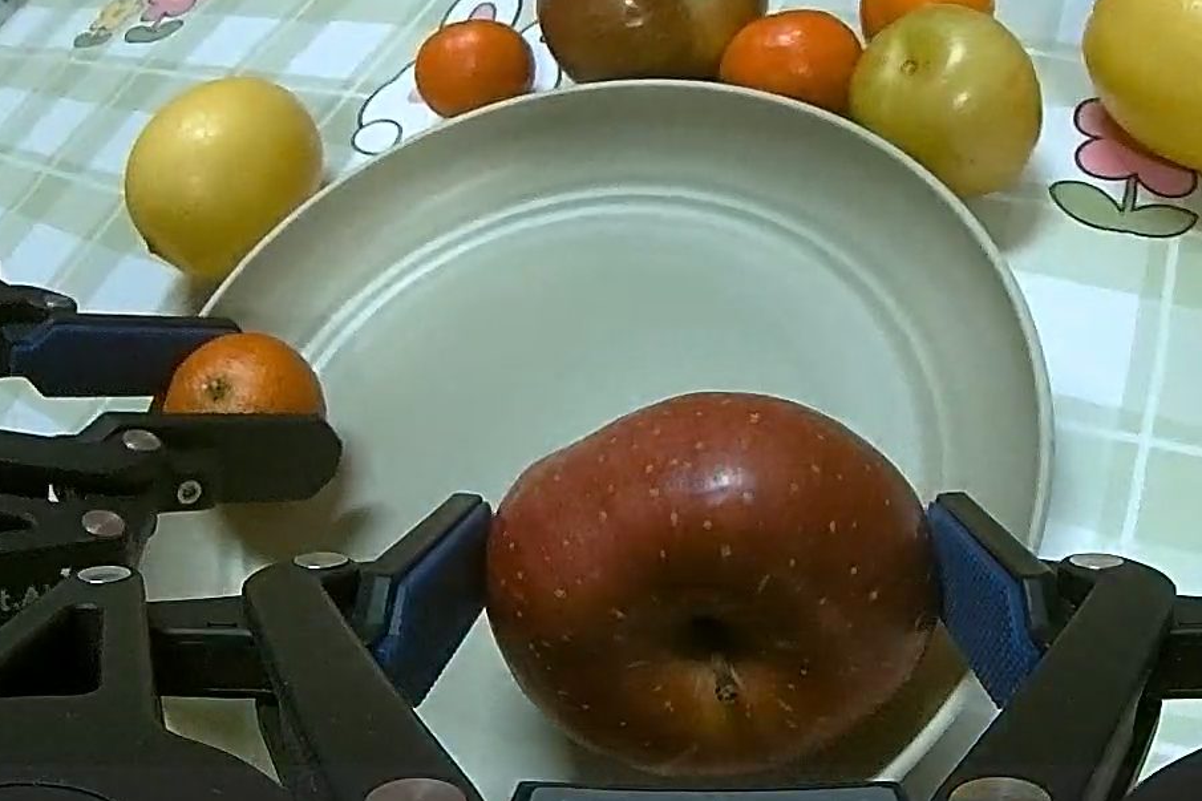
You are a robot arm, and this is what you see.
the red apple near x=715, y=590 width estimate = 5.8 centimetres
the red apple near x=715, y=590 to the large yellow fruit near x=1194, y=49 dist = 17.7 centimetres
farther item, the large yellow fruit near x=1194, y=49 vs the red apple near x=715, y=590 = the large yellow fruit
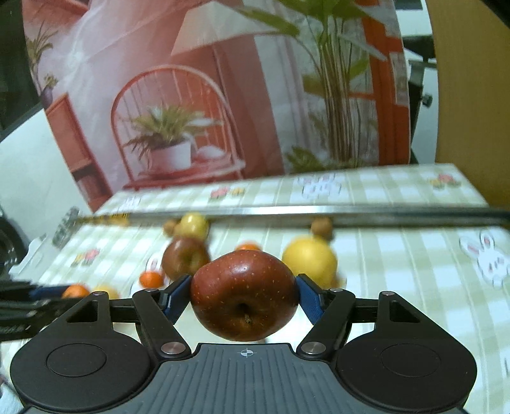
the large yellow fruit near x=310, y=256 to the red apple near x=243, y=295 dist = 13.9 centimetres
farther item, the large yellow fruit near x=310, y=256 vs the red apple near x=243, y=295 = the large yellow fruit
